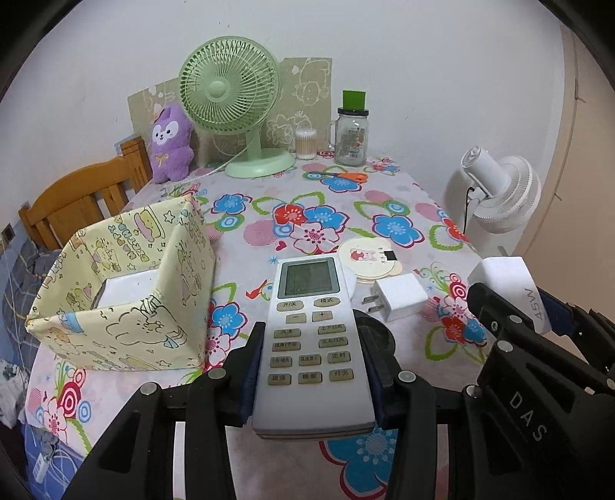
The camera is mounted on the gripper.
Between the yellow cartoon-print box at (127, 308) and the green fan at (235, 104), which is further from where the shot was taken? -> the green fan
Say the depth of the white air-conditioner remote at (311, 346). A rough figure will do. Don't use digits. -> ninety-six millimetres
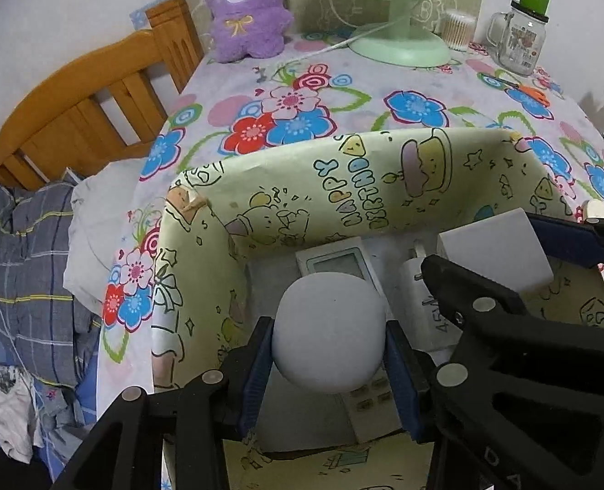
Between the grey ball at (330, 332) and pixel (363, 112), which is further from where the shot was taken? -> pixel (363, 112)
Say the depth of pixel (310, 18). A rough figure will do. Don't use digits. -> three hundred ninety-seven millimetres
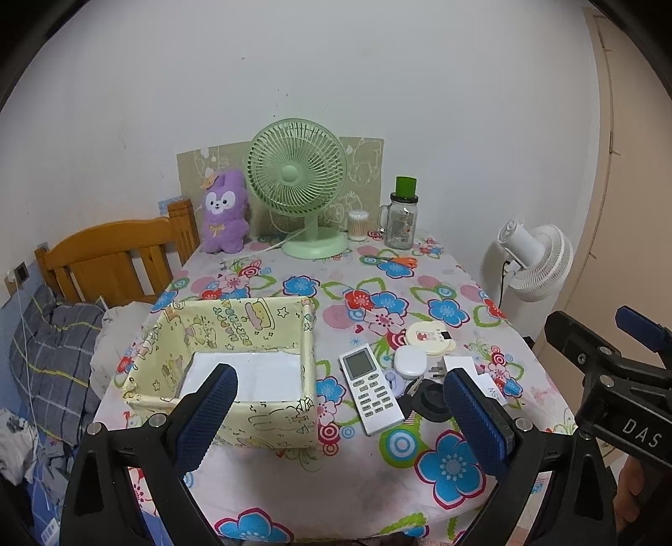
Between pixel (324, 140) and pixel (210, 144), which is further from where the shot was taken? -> pixel (210, 144)
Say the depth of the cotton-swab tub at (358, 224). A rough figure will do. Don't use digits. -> six hundred seventy-five millimetres
